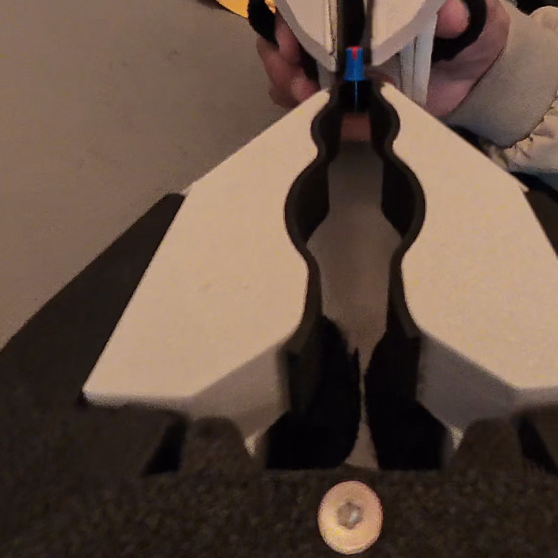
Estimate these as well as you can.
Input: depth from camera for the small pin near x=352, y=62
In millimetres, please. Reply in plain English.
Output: Relative to the camera, the small pin near x=352, y=62 sits at a depth of 129 mm.
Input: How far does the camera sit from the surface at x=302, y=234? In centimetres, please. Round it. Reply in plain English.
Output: The surface at x=302, y=234 is at a depth of 10 cm.
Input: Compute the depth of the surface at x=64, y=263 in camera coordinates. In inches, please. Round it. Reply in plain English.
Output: The surface at x=64, y=263 is at a depth of 8 in.
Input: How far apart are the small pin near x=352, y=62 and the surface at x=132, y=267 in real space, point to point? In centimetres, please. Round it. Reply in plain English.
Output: Taking depth into account, the small pin near x=352, y=62 and the surface at x=132, y=267 are 8 cm apart.
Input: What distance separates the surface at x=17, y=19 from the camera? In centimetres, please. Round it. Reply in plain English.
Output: From the viewpoint of this photo, the surface at x=17, y=19 is 25 cm away.
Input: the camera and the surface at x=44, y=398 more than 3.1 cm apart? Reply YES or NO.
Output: YES
